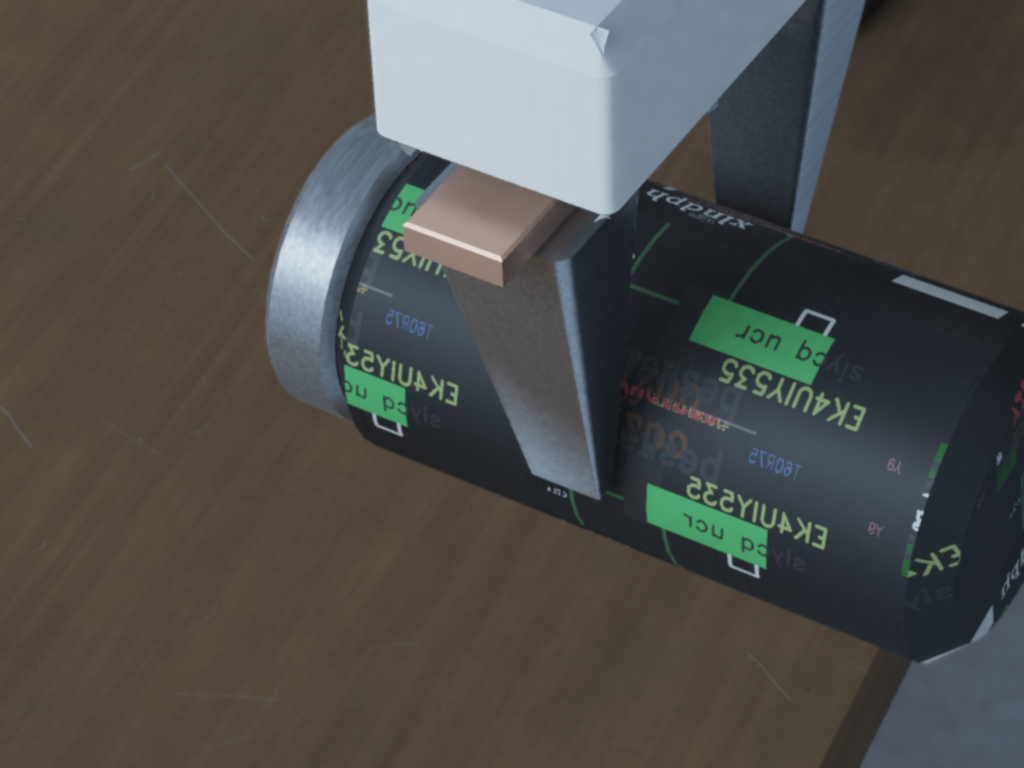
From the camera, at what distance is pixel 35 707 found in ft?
2.71

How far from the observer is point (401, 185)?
0.61 meters

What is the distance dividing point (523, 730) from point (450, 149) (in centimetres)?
31.2

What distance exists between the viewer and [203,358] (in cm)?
90.8

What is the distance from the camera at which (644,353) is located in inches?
23.09

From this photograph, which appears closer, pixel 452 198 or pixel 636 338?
pixel 452 198

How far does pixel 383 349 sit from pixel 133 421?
0.29 meters

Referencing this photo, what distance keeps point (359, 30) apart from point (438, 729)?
260mm

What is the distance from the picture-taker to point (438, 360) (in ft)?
1.98

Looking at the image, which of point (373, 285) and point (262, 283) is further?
point (262, 283)

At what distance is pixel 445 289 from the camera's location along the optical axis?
602mm

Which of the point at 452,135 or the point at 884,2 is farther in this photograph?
the point at 884,2

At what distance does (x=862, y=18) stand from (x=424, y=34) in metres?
0.49

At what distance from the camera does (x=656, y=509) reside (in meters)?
0.59

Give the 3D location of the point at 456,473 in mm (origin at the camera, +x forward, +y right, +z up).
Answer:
(622, -10, -16)

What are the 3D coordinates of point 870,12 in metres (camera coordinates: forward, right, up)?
(0.992, 0.102, 0.106)

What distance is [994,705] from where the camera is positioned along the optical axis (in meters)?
1.71
